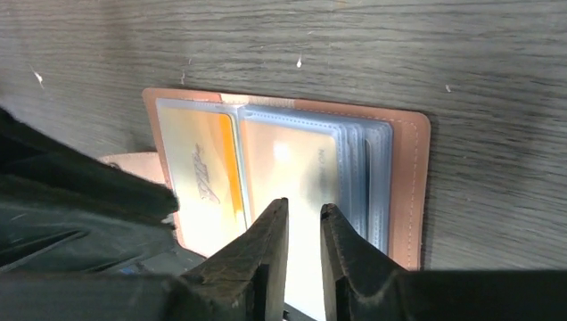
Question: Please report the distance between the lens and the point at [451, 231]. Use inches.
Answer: 5.4

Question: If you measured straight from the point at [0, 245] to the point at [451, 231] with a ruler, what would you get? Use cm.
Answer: 17.4

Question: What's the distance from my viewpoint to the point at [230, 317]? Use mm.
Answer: 47

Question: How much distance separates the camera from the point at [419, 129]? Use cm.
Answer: 13.2

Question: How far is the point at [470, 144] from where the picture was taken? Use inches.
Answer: 4.9

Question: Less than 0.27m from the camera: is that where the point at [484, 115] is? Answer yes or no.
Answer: yes

